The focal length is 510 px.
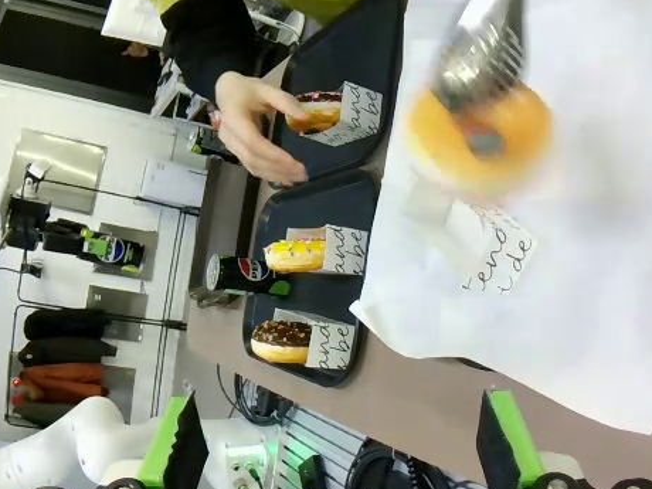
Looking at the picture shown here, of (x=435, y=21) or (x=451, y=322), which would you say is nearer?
(x=451, y=322)

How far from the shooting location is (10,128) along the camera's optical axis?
323.3 centimetres

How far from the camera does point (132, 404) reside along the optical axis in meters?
3.60

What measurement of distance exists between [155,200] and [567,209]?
361.1 cm

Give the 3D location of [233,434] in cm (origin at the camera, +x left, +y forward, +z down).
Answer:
(19.5, 101.2, 39.6)

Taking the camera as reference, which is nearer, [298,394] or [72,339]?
[298,394]

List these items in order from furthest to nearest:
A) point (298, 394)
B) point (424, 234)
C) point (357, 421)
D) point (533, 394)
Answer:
point (298, 394) → point (357, 421) → point (424, 234) → point (533, 394)

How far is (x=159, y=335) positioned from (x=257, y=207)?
3118mm

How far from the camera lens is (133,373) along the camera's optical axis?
361.3 centimetres

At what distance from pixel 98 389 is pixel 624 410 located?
148.43 inches

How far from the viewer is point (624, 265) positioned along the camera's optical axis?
296 millimetres

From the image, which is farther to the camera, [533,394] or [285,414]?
[285,414]

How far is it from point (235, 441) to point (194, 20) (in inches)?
31.39

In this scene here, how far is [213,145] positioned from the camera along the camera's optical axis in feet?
3.14

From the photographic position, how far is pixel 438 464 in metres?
0.42

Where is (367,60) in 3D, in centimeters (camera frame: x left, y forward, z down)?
(-5.6, 66.0, -24.8)

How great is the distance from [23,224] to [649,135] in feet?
2.69

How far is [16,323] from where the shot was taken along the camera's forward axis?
10.649 feet

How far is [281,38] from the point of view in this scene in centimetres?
268.1

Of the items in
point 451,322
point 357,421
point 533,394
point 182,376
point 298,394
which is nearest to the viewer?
point 533,394

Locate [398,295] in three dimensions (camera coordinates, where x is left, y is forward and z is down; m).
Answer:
(-0.068, 0.473, 0.047)

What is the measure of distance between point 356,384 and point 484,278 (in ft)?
0.70

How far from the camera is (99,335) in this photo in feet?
11.52
